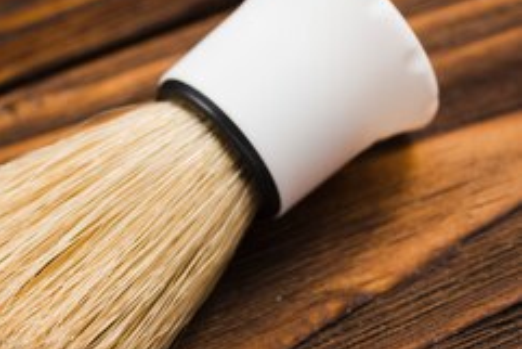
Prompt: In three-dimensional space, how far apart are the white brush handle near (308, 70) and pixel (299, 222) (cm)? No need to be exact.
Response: 3 centimetres

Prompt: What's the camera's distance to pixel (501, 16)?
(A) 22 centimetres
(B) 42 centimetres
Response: B

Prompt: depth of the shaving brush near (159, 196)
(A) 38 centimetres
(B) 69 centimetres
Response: A

